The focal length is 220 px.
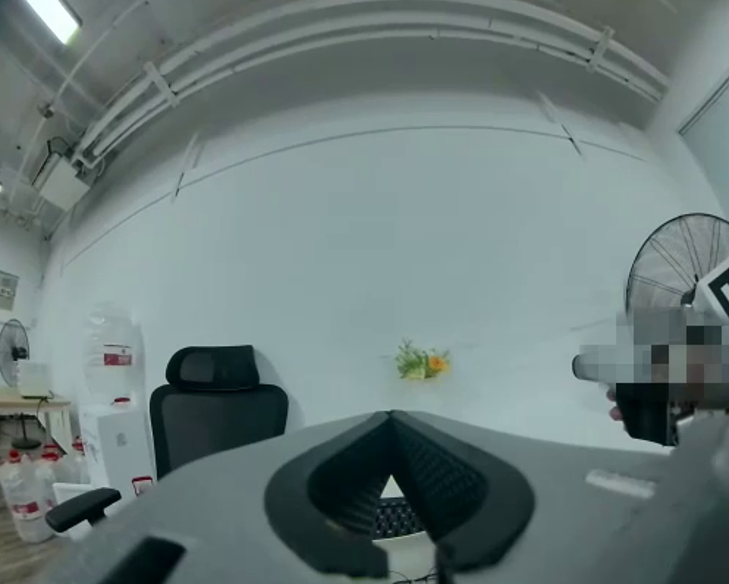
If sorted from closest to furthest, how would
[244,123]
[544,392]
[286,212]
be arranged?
[544,392], [286,212], [244,123]

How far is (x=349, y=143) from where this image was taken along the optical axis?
3.291 feet

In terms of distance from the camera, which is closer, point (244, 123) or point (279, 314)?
point (279, 314)

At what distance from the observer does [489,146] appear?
0.90m

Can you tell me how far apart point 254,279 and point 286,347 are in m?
0.32

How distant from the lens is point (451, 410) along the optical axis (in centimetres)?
63.6

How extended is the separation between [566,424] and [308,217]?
4.310 feet

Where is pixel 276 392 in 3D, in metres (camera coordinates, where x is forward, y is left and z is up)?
(0.692, 0.306, -0.341)

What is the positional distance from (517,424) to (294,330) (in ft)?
2.84

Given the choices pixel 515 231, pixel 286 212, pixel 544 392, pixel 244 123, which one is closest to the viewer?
pixel 544 392

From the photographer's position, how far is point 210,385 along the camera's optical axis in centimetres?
66.9

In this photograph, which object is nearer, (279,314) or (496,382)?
(496,382)

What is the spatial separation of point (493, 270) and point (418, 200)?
40.7 centimetres

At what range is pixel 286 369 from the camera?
75.1cm

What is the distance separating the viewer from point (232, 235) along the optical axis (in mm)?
949

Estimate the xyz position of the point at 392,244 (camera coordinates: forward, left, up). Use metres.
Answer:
(0.819, -0.104, 0.180)

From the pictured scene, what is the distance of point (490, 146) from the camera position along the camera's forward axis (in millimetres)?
903

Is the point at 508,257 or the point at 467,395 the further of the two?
the point at 508,257

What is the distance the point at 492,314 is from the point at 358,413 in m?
0.57

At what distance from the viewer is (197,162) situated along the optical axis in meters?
1.20

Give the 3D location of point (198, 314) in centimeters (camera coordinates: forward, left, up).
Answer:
(86.8, 74.2, -9.2)

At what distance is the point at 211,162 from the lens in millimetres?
1152

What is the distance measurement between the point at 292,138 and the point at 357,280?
0.94 m
